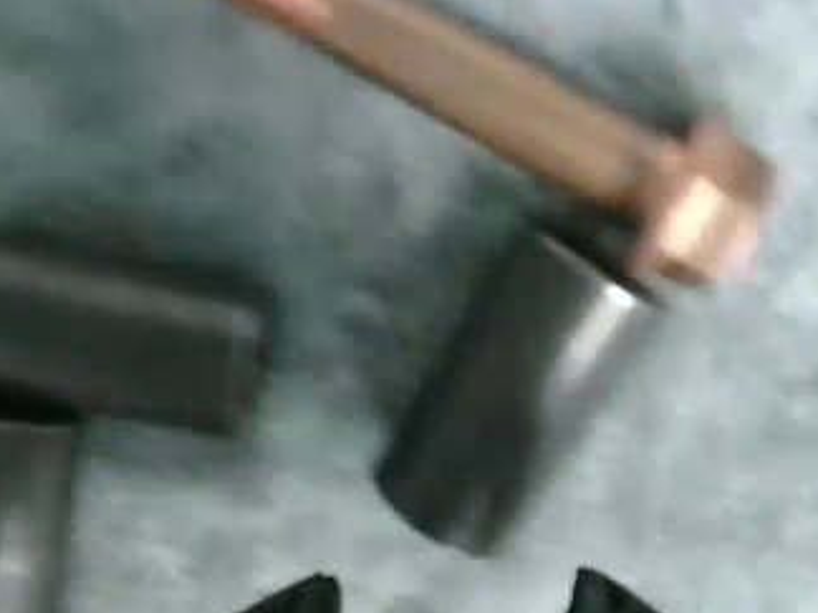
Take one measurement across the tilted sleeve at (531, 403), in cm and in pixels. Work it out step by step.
True size ~ 1.8 cm
Opposite edges: (444, 342), (581, 438)
Apparent size = sqrt((581 - 444)**2 + (438 - 342)**2) = 167 px
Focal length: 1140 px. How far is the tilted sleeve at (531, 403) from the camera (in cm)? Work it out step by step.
Distance from the camera = focal length * true size / apparent size = 1140 * 1.8 / 167 = 12.3 cm
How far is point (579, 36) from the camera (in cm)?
11.9
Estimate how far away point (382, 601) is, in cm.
13.9
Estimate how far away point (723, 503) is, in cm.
13.3
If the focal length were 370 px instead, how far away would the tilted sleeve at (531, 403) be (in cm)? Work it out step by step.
Distance from the camera = focal length * true size / apparent size = 370 * 1.8 / 167 = 4.0 cm
